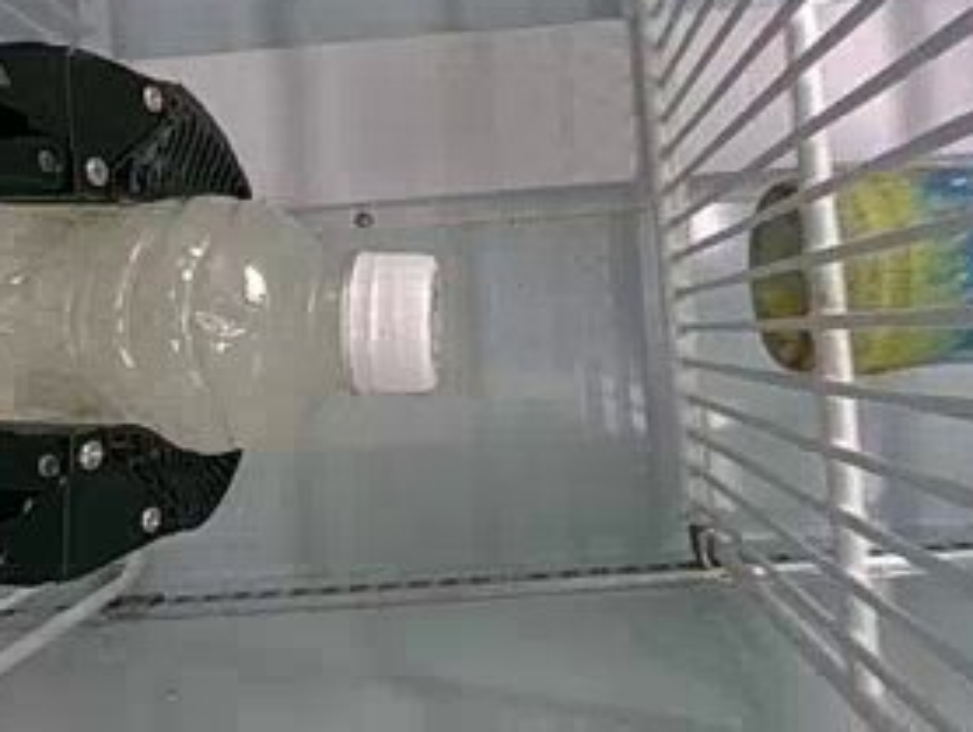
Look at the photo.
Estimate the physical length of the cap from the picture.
About 2.8 cm.
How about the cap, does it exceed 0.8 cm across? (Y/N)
Y.
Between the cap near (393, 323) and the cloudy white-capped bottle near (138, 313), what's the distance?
About 4.7 cm.
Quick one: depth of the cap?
About 15.2 cm.
